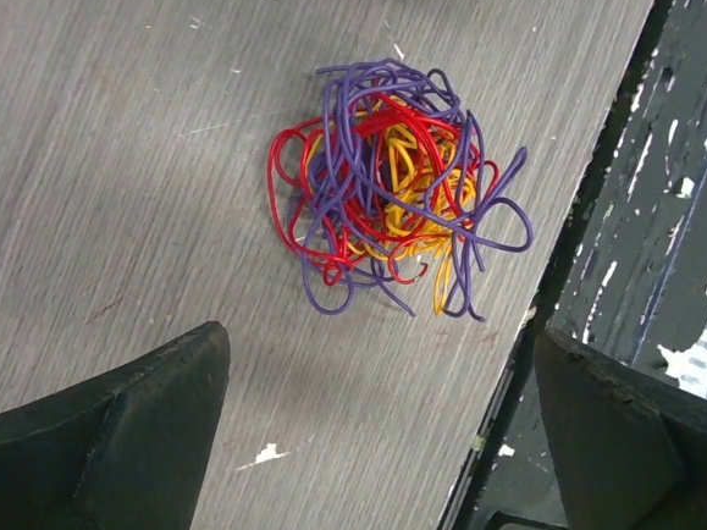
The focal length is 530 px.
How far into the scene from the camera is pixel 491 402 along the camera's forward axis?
27.0 cm

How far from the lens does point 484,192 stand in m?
0.253

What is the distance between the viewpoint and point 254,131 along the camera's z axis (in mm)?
224

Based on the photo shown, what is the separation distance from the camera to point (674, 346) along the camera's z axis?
29.4 centimetres

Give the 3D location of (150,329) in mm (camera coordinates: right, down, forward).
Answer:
(-83, 26, 223)

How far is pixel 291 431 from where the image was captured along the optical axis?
0.800 ft

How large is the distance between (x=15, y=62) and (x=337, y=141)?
0.395 feet

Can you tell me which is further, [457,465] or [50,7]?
[457,465]

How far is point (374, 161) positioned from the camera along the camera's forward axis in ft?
0.657

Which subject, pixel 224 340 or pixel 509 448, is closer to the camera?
pixel 224 340

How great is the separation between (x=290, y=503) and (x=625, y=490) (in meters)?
0.192

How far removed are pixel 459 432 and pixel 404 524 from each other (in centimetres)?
5.4

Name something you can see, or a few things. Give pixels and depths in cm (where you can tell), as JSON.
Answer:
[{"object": "cables", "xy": [396, 187]}, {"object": "desk", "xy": [55, 193], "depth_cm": 20.8}]

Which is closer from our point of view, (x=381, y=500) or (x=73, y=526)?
(x=73, y=526)

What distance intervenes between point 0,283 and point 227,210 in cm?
8.8

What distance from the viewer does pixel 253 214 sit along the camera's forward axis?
0.228 meters

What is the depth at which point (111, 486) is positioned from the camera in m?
0.088

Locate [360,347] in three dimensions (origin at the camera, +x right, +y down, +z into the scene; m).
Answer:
(0.004, 0.039, 0.248)
